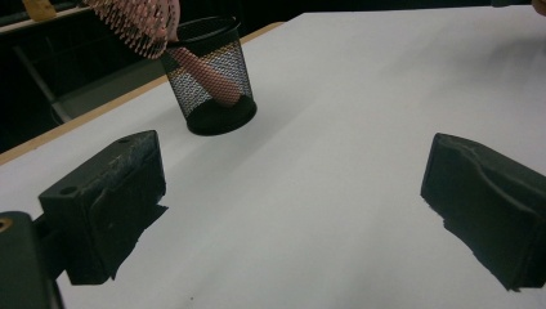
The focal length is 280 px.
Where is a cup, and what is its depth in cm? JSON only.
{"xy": [201, 59], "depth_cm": 25.2}
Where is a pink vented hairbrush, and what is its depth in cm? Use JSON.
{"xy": [143, 21], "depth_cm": 22.4}
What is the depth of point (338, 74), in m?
0.368
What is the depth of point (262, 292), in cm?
15.3
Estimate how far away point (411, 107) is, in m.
0.274
